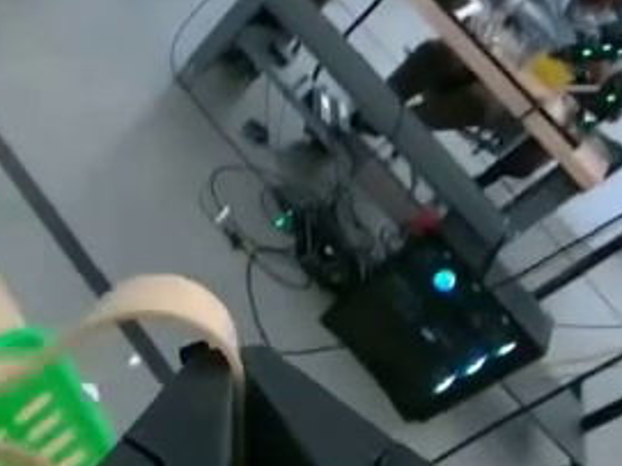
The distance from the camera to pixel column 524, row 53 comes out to 250 cm.
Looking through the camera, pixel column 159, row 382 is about 165 cm away.
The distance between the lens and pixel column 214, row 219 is 223 cm.
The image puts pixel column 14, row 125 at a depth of 184 cm.
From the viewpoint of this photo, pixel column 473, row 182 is 233 cm away.
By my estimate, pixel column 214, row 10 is 324 cm from the camera.
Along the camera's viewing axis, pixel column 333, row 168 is 275 cm out.
